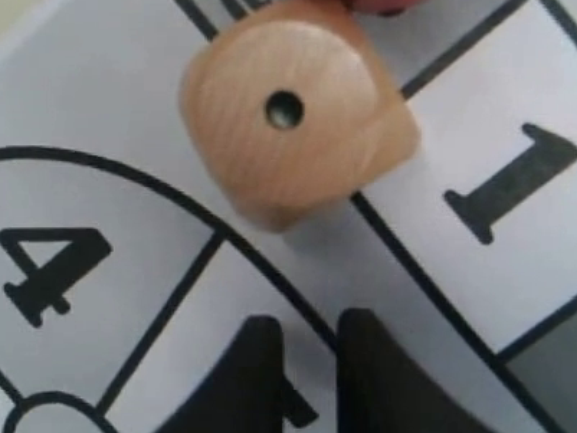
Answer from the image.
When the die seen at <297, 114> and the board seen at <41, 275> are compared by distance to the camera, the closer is the die.
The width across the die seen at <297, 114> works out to 2.8 centimetres.
